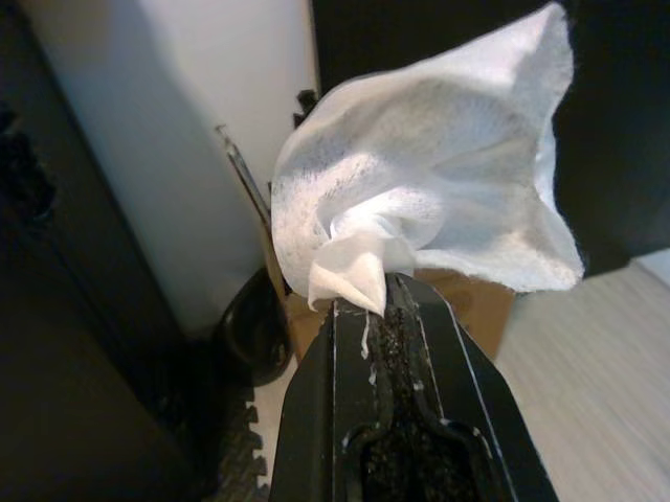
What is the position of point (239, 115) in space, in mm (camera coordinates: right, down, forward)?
(-183, -257, 807)

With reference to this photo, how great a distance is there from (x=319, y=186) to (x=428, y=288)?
36mm

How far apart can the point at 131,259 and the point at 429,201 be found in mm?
742

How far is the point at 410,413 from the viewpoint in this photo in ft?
0.21

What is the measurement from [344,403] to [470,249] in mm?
56

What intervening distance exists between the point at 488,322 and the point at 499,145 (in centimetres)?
80.2

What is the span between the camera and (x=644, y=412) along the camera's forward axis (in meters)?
0.84

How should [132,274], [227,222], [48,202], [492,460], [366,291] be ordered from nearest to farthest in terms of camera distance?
[492,460]
[366,291]
[48,202]
[132,274]
[227,222]

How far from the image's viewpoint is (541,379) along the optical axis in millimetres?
902

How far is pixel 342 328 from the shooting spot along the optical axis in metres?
0.08

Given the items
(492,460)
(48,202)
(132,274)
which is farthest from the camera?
(132,274)

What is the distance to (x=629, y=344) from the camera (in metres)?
0.94

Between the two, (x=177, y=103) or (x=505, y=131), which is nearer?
(x=505, y=131)

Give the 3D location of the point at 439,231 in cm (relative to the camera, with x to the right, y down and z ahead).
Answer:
(2.5, -0.5, 10.4)

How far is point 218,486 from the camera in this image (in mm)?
799

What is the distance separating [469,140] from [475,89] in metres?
0.01

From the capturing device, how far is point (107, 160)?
0.79 metres

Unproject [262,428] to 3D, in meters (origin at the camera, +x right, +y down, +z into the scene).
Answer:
(-0.150, 0.360, 0.869)

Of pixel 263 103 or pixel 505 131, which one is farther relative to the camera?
pixel 263 103

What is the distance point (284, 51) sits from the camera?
2.556 ft

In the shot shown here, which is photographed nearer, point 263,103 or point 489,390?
point 489,390

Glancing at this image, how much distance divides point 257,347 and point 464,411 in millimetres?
862

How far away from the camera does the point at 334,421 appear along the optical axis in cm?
6.2
